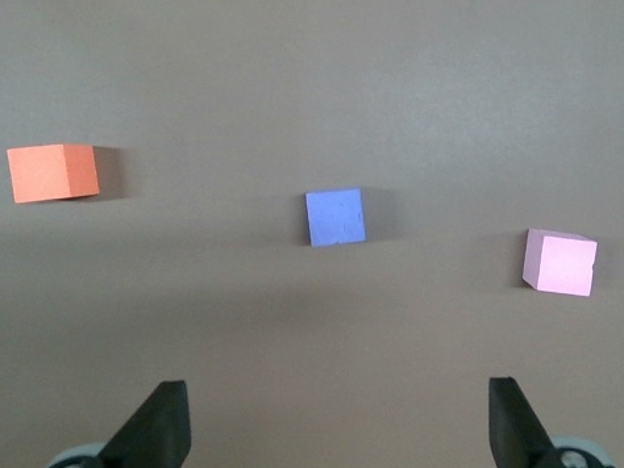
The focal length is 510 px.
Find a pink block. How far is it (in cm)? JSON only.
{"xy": [562, 262], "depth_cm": 56.0}
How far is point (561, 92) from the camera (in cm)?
59.9
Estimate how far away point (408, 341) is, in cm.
62.9
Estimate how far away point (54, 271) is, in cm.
62.4
